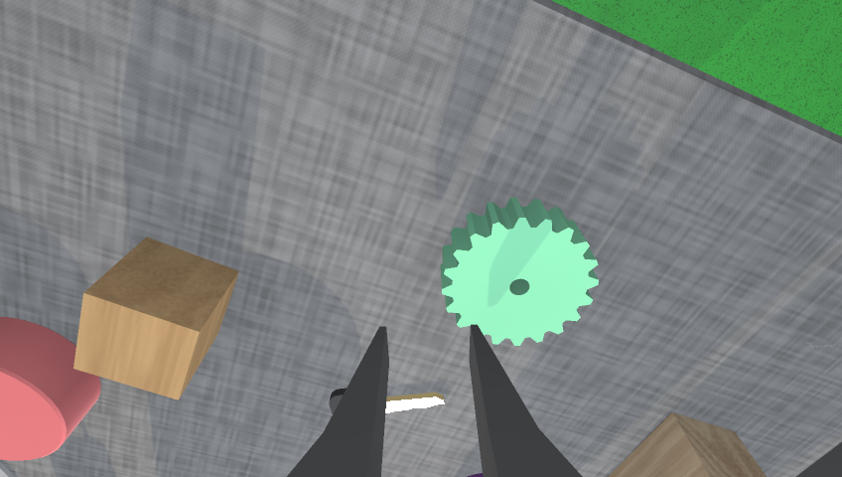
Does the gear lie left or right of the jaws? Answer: Right
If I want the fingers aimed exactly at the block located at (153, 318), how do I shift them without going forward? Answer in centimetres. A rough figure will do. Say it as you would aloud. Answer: Eight centimetres left / two centimetres up
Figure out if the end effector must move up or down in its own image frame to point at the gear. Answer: Up
